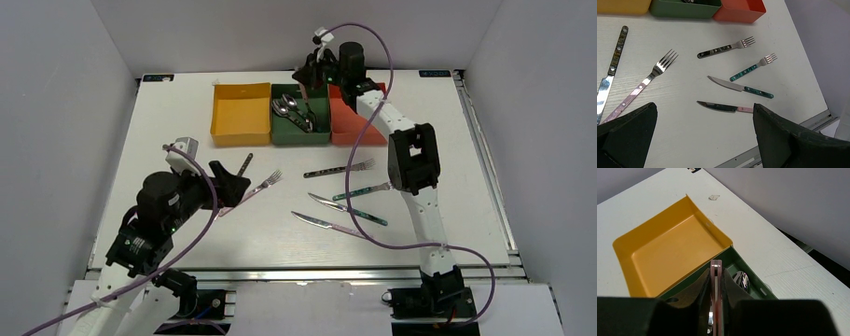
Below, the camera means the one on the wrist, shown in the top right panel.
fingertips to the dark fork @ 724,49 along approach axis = 31 cm
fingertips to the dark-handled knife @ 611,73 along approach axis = 15 cm
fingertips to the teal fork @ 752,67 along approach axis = 30 cm
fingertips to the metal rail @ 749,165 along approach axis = 4 cm
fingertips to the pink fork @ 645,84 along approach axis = 15 cm
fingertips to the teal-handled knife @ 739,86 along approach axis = 23 cm
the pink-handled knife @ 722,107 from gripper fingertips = 30 cm
